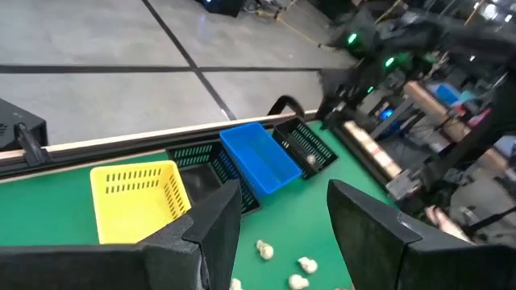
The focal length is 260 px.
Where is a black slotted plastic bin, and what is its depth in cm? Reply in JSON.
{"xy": [300, 136], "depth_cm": 70.3}
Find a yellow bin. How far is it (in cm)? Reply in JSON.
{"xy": [140, 197], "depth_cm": 40.1}
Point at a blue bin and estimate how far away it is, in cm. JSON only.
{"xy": [268, 166], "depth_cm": 58.7}
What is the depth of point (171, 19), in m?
2.759
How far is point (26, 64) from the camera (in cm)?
151.1
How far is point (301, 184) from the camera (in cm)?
61.2
